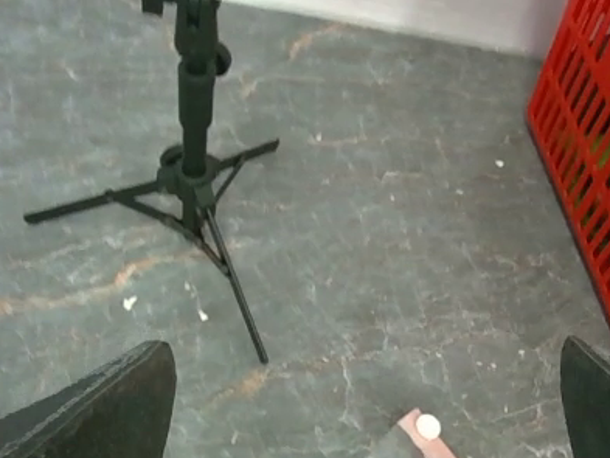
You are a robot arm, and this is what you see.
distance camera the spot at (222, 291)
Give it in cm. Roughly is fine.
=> 46 centimetres
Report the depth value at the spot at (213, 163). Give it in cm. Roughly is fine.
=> 44 centimetres
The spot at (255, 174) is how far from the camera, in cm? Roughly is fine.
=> 52 centimetres
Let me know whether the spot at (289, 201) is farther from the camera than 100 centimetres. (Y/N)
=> N
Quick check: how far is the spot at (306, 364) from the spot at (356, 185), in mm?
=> 159 millimetres
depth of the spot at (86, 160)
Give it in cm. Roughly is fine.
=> 51 centimetres
